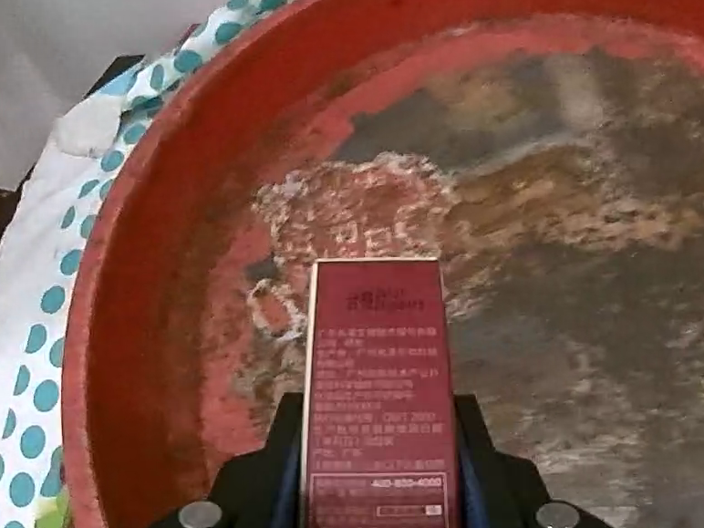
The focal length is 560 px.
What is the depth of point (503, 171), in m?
0.191
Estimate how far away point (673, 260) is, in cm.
16.3
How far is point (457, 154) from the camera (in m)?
0.198
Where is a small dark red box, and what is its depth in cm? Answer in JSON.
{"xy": [377, 483], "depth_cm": 9.3}
